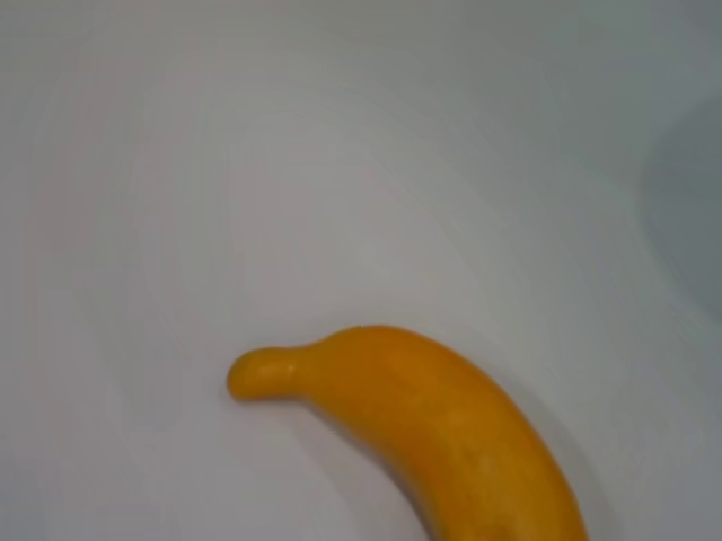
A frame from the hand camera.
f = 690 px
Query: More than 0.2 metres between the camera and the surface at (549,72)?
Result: yes
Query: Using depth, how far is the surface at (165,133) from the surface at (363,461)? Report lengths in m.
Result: about 0.162 metres
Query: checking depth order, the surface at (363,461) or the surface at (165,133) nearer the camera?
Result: the surface at (363,461)
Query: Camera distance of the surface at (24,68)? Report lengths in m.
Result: about 0.317 metres
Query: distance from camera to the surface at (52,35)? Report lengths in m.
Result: about 0.327 metres
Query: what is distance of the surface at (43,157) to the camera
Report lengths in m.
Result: about 0.287 metres
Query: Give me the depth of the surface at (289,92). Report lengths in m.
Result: about 0.293 metres
